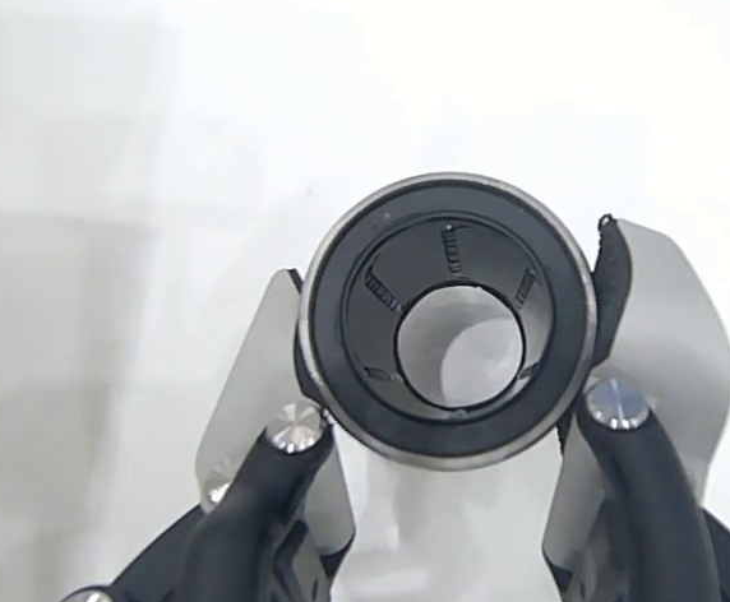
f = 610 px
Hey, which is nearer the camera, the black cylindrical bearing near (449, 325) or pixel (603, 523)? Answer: pixel (603, 523)
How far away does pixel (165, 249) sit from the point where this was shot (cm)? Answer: 20.6 cm
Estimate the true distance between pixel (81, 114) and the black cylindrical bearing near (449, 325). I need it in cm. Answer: 14.8 cm
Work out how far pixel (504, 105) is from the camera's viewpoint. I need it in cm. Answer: 18.8 cm
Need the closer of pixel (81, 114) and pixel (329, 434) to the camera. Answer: pixel (329, 434)
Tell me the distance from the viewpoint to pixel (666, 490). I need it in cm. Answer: 7.2 cm
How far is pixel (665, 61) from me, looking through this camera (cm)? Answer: 17.8 cm
